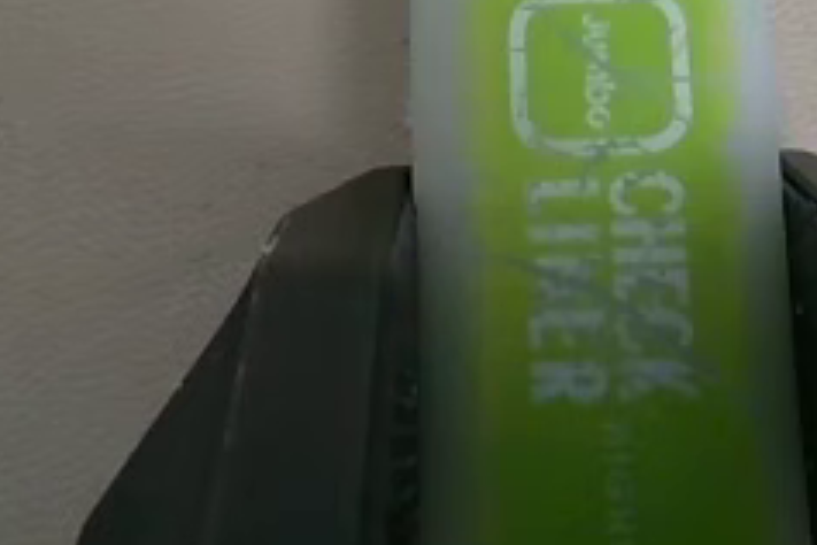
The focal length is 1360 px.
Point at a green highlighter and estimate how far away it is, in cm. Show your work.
Pixel: (604, 267)
Opposite edges: (419, 195), (781, 192)
Apparent span = √((781 − 419)² + (195 − 192)²) = 362 px
Actual span ≈ 2.3 cm
Distance = focal length × actual span / apparent span = 1360 × 2.3 / 362 = 8.6 cm
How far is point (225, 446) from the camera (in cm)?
6.5
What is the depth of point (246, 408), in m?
0.07
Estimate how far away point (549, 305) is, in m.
0.08
